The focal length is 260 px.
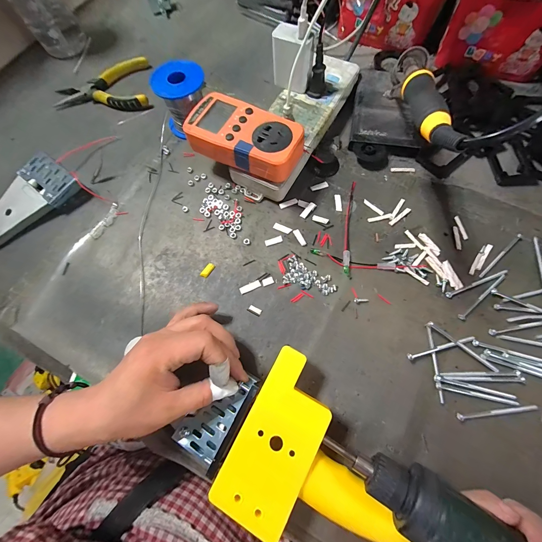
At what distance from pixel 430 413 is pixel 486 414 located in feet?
0.16

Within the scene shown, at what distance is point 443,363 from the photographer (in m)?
0.25

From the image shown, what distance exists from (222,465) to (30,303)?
28.3 centimetres

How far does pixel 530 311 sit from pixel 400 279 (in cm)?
12.6

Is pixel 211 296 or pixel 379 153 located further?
pixel 379 153

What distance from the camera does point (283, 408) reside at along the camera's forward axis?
0.21 m

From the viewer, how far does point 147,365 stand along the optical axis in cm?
19.0

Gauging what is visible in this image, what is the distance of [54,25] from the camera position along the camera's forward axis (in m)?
0.46

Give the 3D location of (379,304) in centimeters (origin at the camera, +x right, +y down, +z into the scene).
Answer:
(11.4, 3.5, 27.4)

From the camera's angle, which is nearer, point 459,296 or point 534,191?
point 459,296

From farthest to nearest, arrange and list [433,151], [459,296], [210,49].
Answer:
[210,49]
[433,151]
[459,296]

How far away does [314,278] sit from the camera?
285 mm

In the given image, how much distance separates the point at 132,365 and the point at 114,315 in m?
0.12

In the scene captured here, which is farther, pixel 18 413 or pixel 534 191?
pixel 534 191

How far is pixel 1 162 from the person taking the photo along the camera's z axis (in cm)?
39.3

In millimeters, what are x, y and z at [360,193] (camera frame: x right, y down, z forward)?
(111, -96, 324)

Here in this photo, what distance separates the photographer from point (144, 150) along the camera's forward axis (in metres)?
0.37

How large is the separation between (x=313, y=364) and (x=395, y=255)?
151 mm

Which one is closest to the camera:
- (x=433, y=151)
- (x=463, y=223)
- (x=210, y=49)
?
(x=463, y=223)

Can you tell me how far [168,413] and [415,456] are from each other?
214mm

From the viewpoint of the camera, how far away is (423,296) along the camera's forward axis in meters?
0.28

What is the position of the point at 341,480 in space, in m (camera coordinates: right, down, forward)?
(0.054, 0.162, 0.201)

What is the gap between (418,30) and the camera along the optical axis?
39.5cm
